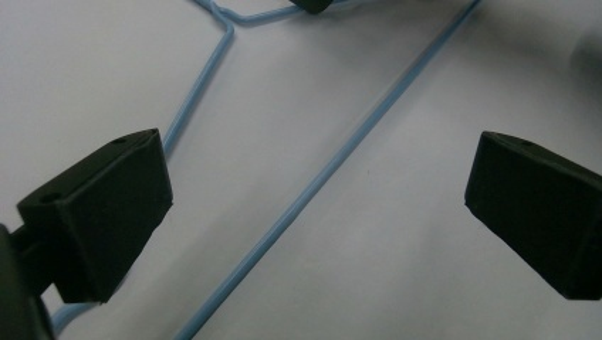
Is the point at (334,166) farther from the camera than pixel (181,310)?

Yes.

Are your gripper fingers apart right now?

Yes, my gripper fingers are apart.

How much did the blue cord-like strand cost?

I can't tell its price from a photo.

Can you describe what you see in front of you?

I see a plain whitish-grey surface with thin blue cord-like lines running across it, one of them stretching diagonally through the middle. My two dark gripper fingers are at the left and right, spread apart with nothing between them but the surface and the blue line. A small part of something dark is also visible at the top edge.

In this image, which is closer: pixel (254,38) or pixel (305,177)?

Pixel (305,177).

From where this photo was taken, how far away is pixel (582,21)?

About 24.2 cm.

